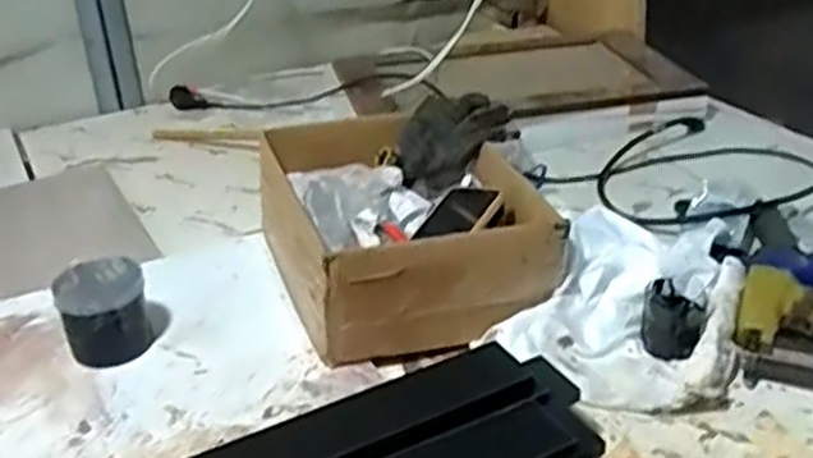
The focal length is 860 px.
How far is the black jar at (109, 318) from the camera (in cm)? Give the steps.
Edge pixels: (91, 260), (116, 366)
Real size ≈ 10.6 cm
Size in the image = √((116 - 91)² + (366 - 260)²) = 109 px
Depth = focal length × real size / size in the image = 860 × 10.6 / 109 = 83.6 cm
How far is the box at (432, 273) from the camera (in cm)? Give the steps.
Edge pixels: (262, 227), (566, 227)
Real size ≈ 33.4 cm
Size in the image = 566 - 262 = 304 px
Depth = focal length × real size / size in the image = 860 × 33.4 / 304 = 94.5 cm
